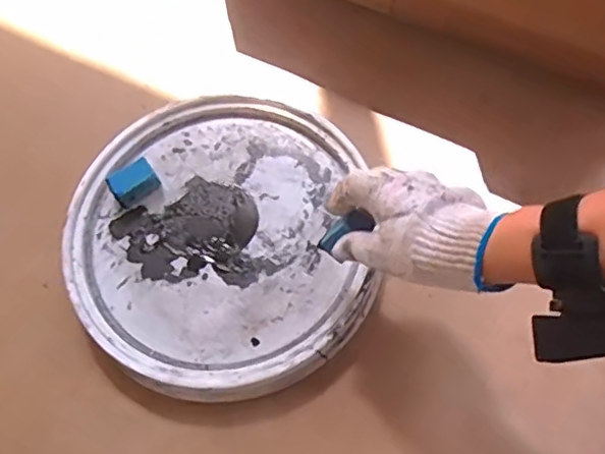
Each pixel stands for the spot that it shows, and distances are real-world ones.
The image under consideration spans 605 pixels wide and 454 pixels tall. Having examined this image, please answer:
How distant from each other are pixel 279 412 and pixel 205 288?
0.129 metres

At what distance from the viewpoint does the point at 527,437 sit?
504 millimetres

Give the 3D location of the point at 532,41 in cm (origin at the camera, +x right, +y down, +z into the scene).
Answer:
(23.2, -18.8, 62.1)

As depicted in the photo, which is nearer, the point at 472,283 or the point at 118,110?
the point at 472,283

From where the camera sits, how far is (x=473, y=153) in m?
0.622

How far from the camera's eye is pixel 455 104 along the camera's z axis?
0.630 metres

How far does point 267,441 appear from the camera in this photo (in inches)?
20.46

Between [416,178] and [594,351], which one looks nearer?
[594,351]

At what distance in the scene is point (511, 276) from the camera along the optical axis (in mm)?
374

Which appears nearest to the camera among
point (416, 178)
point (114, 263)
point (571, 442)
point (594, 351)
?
point (594, 351)

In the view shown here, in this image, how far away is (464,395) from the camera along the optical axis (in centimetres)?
51.9

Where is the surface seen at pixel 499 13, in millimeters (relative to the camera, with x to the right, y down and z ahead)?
(197, -213, 614)

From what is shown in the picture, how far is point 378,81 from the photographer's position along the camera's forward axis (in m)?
0.649

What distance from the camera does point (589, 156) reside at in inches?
23.89

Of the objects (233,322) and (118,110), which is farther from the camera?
(118,110)

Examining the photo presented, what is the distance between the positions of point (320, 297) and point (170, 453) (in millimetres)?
184

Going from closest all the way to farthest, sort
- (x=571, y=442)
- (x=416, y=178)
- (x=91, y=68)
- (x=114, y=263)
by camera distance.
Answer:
(x=416, y=178), (x=571, y=442), (x=114, y=263), (x=91, y=68)

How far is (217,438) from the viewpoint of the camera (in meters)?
0.524

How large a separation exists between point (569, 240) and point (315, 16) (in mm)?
453

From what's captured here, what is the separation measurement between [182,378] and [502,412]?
0.269 m

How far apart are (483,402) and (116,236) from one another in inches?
14.43

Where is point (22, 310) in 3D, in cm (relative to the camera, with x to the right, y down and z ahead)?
(-26.3, 7.9, 57.8)

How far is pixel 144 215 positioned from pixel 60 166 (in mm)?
155
